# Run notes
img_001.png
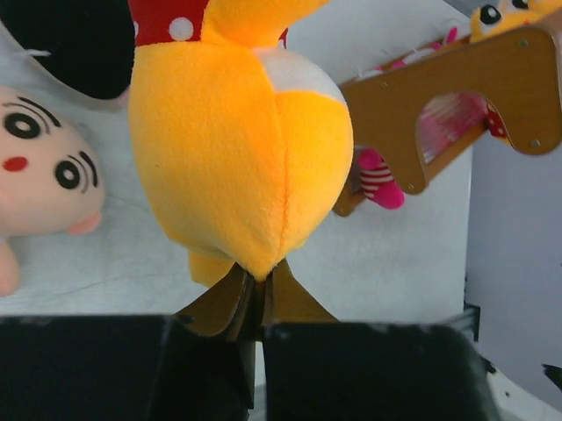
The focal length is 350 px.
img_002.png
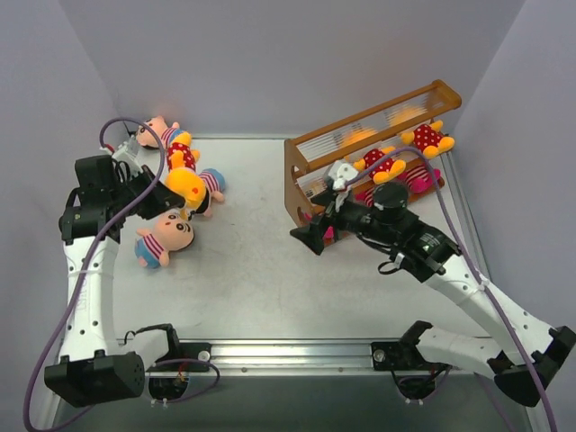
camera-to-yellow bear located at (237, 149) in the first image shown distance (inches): 4.1
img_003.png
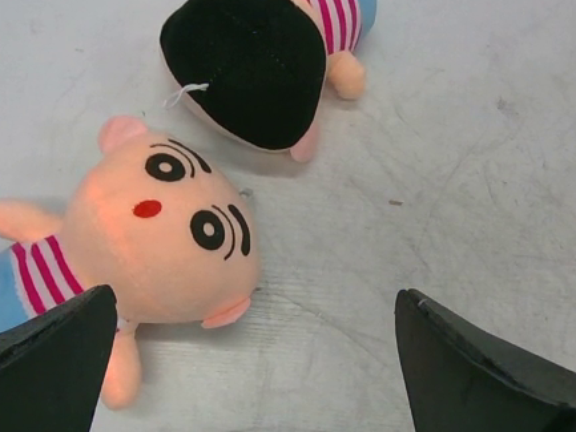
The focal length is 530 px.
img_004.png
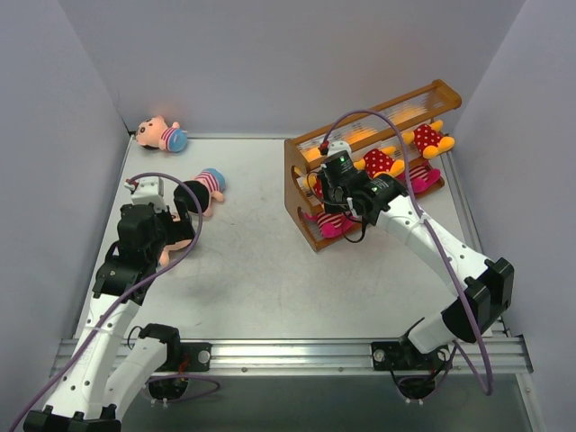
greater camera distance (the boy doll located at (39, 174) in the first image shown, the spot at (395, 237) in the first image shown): spot at (395, 237) in the first image shown
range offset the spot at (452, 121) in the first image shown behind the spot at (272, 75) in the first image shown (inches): 15.1
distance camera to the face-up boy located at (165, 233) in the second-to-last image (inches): 10.6
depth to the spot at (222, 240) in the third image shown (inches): 11.2
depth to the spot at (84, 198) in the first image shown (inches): 11.0
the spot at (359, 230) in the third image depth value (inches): 15.2
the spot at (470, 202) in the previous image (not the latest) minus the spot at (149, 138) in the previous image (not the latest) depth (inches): 3.9
